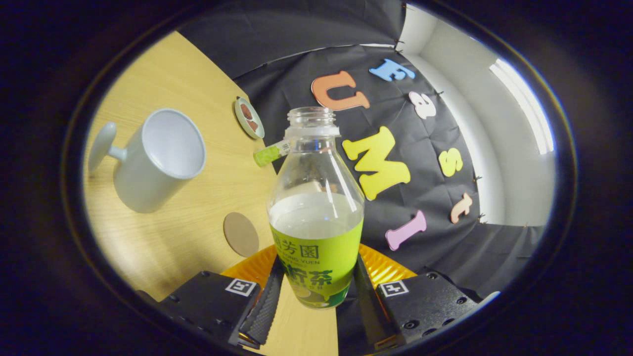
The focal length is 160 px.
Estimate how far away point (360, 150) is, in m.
0.75
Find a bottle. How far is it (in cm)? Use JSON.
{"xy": [316, 207], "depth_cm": 8.5}
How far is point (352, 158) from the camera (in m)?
0.75
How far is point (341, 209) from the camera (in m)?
0.09
